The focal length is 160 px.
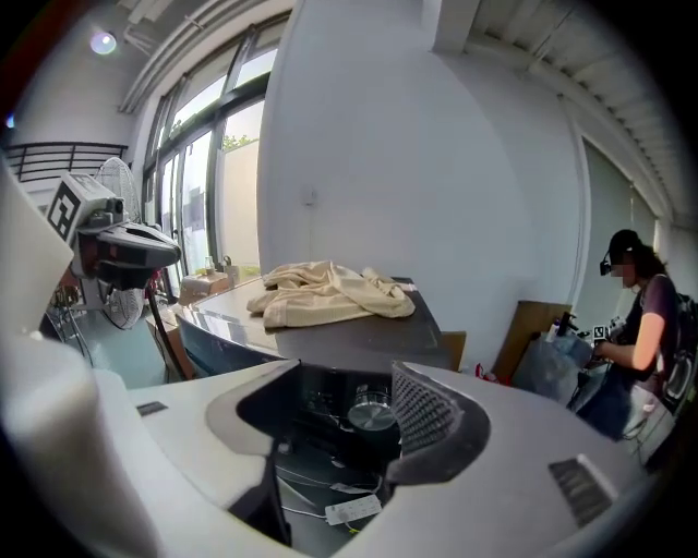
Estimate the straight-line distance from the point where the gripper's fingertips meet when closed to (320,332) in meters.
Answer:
0.166

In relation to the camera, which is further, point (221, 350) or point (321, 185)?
point (321, 185)

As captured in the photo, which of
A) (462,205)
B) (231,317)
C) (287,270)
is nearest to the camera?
(231,317)

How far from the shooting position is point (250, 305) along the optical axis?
321 millimetres

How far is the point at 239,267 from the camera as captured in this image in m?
1.445

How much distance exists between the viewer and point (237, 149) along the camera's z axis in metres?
1.150

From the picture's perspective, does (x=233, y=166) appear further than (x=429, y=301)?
Yes

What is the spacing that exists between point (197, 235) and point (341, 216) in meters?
1.775

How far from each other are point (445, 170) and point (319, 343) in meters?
0.949

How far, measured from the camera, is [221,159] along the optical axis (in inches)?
47.47

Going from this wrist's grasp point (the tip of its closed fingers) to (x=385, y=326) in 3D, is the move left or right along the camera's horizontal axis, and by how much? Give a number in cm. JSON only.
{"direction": "right", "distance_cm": 7.7}

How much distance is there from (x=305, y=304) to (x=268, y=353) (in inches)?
5.49

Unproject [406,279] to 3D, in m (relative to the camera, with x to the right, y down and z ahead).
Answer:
(0.231, 0.000, 0.617)

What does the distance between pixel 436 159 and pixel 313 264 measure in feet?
2.648

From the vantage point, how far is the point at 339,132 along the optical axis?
2.370 feet

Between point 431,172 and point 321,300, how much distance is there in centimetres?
82.6

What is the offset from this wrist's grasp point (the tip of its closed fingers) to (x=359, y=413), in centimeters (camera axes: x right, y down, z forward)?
(2.3, 11.8, 6.9)

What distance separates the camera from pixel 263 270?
1.040m

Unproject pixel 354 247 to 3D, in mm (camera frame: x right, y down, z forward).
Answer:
(45, -172, 883)

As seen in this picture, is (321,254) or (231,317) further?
(321,254)

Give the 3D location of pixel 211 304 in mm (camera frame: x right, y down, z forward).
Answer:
(-349, 65, 351)

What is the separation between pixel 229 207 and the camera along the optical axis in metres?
1.309

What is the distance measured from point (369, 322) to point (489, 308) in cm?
95.1

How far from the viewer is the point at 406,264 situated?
0.844 m

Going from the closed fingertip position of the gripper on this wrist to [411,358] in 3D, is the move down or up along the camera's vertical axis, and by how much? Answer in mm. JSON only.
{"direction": "down", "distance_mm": 53}

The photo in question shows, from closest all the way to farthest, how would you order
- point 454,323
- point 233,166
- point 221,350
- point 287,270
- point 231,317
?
point 221,350
point 231,317
point 287,270
point 454,323
point 233,166

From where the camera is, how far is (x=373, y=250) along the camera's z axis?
0.864 metres
